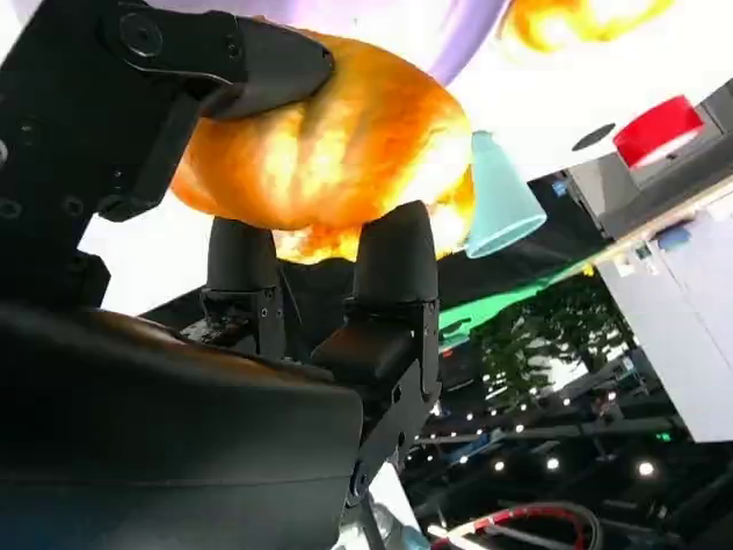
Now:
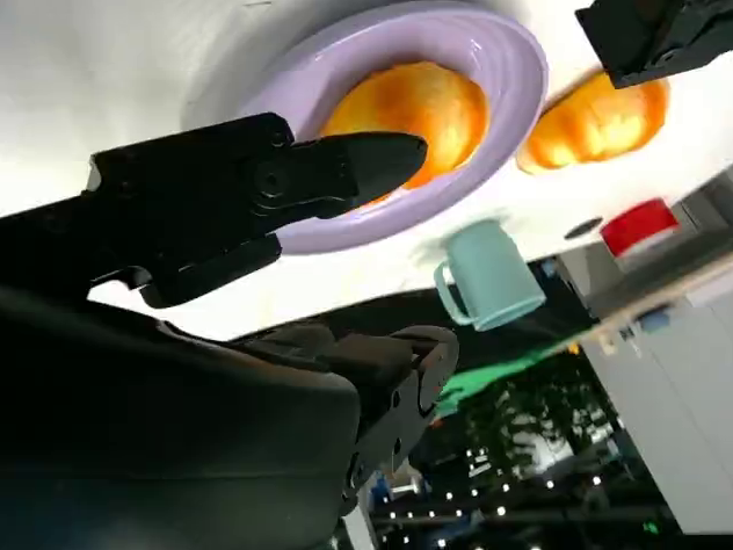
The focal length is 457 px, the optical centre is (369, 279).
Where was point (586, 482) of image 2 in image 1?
[601, 398]
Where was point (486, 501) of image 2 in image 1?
[505, 420]
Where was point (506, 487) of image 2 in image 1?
[523, 407]
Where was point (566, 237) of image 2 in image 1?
[574, 148]
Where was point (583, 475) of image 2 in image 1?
[599, 391]
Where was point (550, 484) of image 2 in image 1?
[566, 401]
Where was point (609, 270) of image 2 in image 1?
[624, 185]
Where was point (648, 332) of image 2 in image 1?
[666, 249]
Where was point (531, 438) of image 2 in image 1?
[547, 359]
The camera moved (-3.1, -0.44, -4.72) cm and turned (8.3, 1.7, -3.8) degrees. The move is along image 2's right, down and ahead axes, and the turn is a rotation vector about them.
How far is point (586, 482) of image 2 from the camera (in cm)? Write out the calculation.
In image 1: (601, 398)
Lens distortion: small
With the camera's turn undone = (601, 398) rotated by (-8.3, -1.7, 3.8) degrees = (585, 485)
Disparity in y = 485 - 482 = 3 px, too small to triangulate
Depth: about 395.8 cm
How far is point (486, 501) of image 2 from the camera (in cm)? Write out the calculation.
In image 1: (505, 420)
Lens distortion: small
With the camera's turn undone = (505, 420) rotated by (-8.3, -1.7, 3.8) degrees = (486, 504)
Disparity in y = 504 - 501 = 3 px, too small to triangulate
Depth: about 428.2 cm
